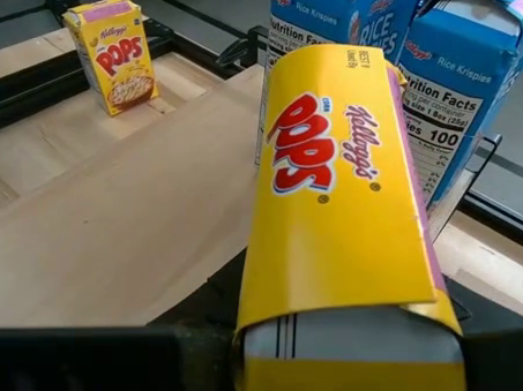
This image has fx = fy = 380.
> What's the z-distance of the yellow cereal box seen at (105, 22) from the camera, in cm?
Around 41.9 cm.
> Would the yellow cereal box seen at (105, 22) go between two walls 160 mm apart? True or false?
True.
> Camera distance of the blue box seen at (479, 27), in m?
Around 0.122 m.
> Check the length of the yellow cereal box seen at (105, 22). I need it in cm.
Around 13.0 cm.
